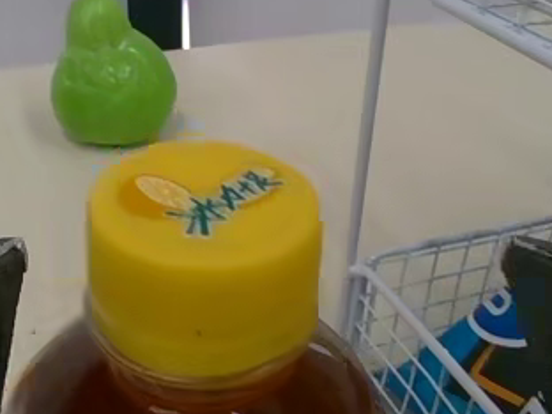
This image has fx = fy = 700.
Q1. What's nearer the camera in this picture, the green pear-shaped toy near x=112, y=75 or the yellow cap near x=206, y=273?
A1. It's the yellow cap.

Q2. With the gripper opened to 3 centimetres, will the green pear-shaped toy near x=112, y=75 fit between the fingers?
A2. No.

